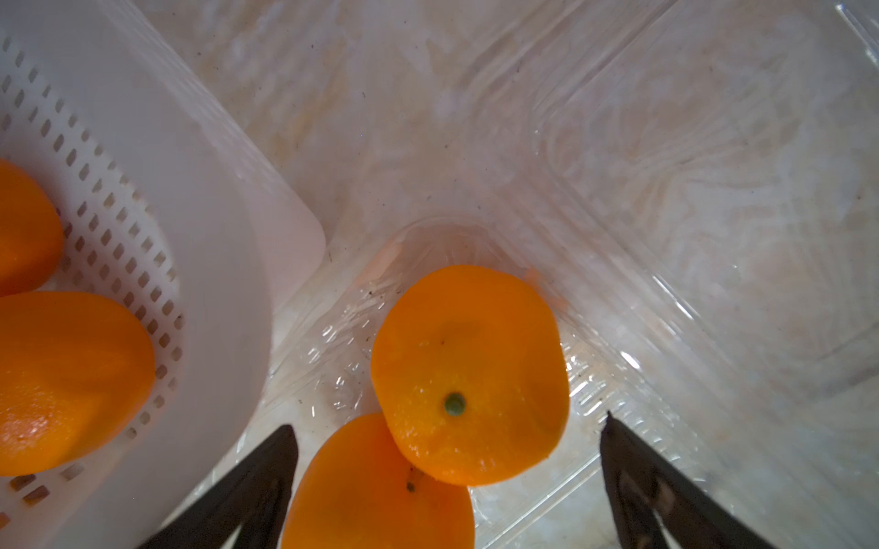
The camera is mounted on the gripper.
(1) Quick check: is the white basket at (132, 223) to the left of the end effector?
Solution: yes
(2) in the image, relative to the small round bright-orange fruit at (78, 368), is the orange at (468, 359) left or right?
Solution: right
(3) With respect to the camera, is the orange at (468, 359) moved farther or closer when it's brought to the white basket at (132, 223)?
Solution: farther
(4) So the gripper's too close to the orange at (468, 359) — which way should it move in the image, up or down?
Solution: down
